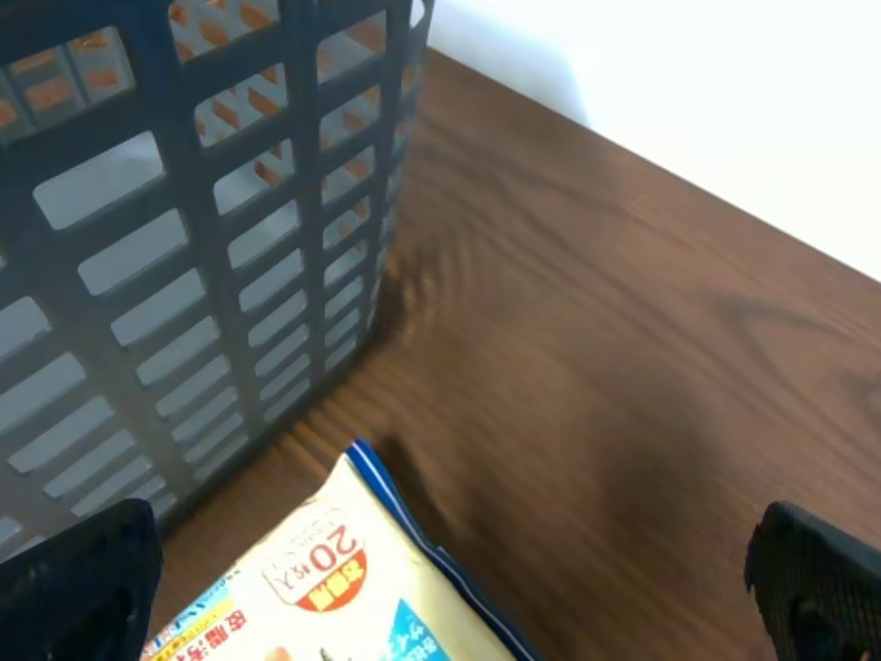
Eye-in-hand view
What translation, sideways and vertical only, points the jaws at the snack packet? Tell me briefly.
That's 0.041 m to the left and 0.127 m down.

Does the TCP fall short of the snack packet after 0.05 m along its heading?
Yes.

